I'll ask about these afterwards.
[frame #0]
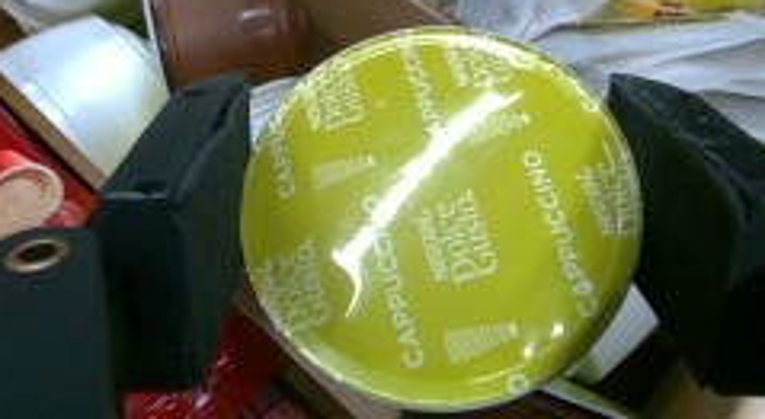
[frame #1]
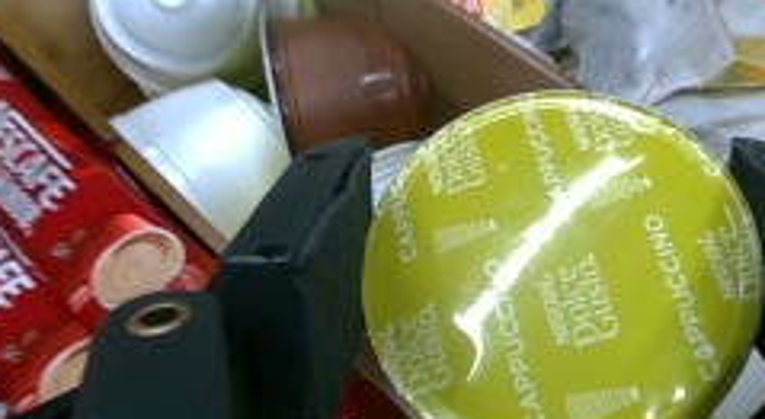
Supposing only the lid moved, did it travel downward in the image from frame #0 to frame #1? Yes.
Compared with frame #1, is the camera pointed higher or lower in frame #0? Lower.
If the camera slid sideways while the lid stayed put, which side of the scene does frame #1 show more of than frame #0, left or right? Left.
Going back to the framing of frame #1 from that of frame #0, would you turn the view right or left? Left.
